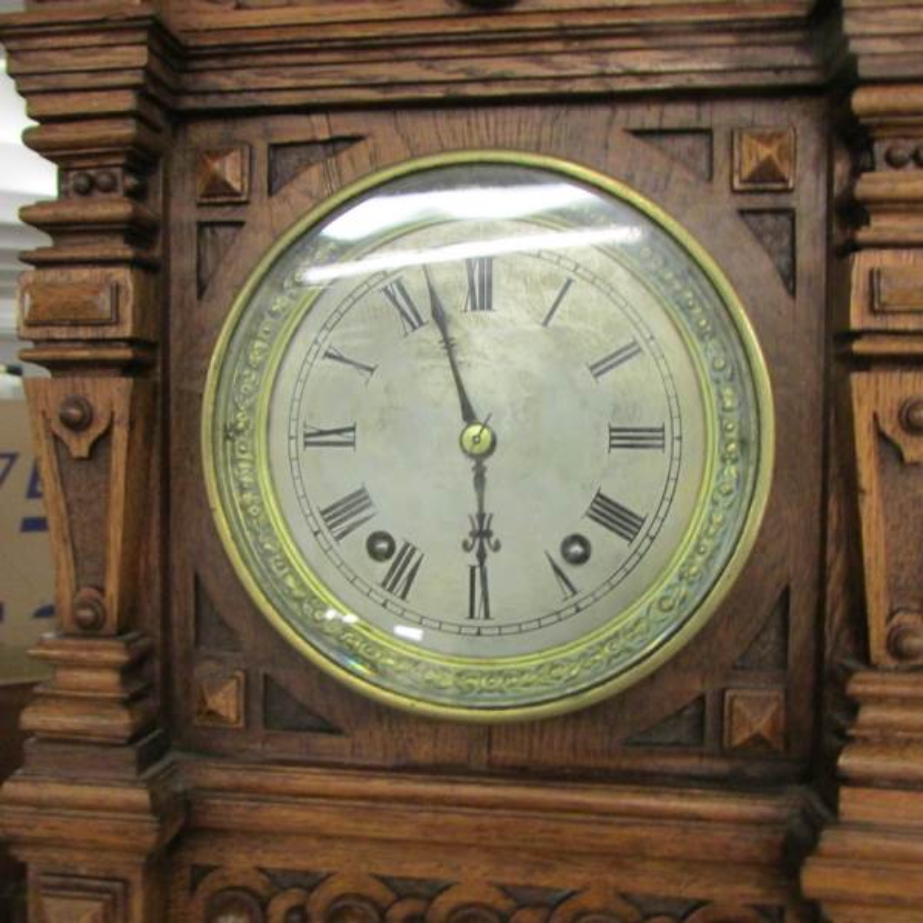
How wide should I open the fingers to get around the silvered dial near column 488, row 440?
A: 5.2 in
B: 3.0 in
-> A
From this vantage point, how far off is the clock hands near column 479, row 454?
A: 18.6 in
B: 10.0 in
-> A
What's the physical length of the clock hands near column 479, row 454?
A: 7.9 in
B: 4.3 in
-> B
